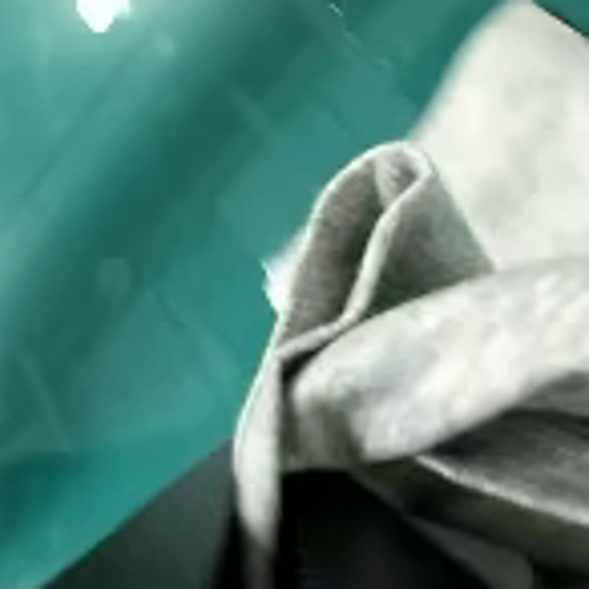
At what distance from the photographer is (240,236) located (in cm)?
40.3

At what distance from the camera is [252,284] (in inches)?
15.65

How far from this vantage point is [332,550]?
12.0 cm

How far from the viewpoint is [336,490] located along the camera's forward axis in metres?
0.136

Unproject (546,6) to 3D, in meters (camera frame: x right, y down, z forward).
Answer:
(0.089, -0.103, 0.341)

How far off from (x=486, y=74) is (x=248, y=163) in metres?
0.110

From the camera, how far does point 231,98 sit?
41.0cm

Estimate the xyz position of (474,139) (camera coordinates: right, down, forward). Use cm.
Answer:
(6.4, -5.6, 34.1)

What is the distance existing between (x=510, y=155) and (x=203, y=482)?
0.744 feet

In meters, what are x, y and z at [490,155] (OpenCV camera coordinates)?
(0.069, -0.049, 0.337)

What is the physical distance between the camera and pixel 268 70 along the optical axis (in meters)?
0.401

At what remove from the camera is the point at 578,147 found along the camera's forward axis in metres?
0.321

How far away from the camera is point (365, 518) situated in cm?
12.7

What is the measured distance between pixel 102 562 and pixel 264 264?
0.933 ft

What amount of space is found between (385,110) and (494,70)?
0.046m

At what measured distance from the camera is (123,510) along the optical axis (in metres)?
0.428
